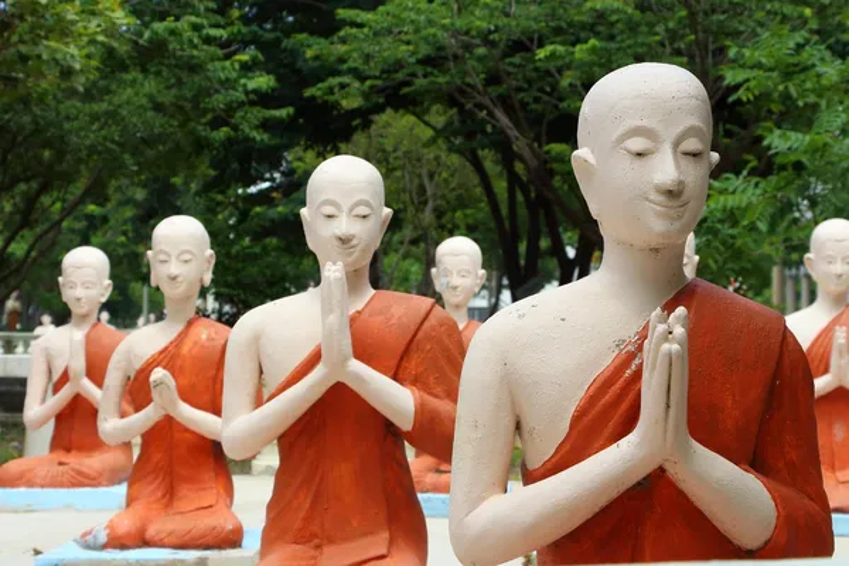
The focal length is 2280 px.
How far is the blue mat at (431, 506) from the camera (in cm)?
1675.5
